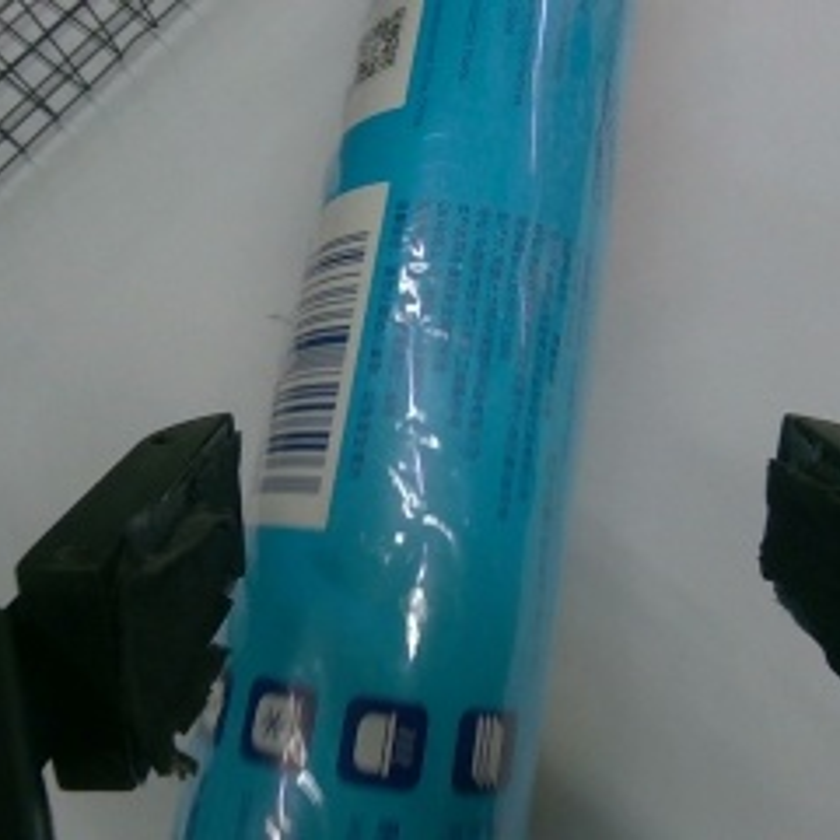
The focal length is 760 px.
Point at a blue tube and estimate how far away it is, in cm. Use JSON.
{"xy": [376, 729], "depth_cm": 10.5}
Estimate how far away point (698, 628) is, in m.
0.158
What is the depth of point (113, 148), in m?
0.210
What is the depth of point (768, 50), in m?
0.191
